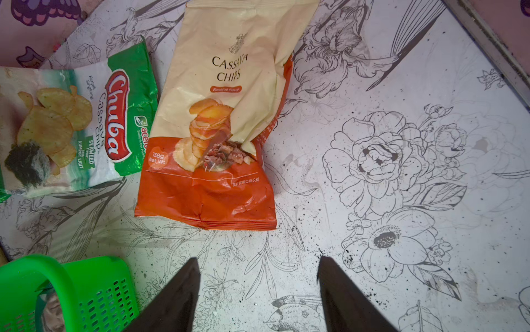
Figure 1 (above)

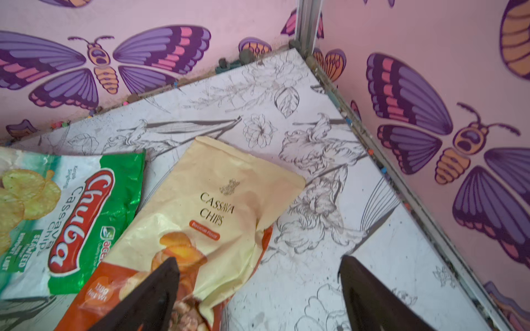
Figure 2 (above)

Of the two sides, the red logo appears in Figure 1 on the left.
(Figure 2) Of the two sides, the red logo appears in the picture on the left.
